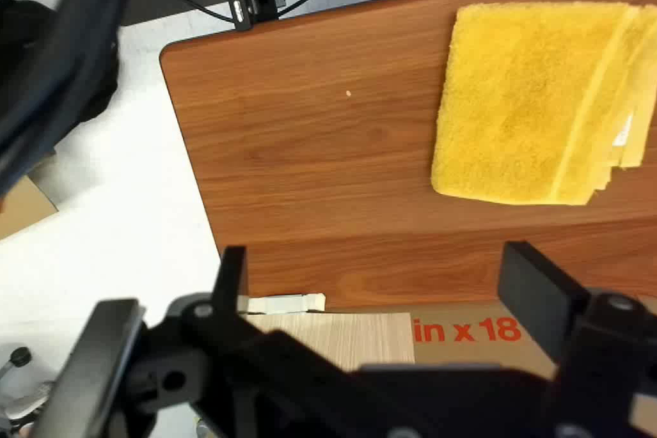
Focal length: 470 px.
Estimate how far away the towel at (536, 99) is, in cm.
41.8
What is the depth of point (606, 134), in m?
0.444
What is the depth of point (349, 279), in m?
0.584
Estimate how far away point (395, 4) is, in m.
0.431
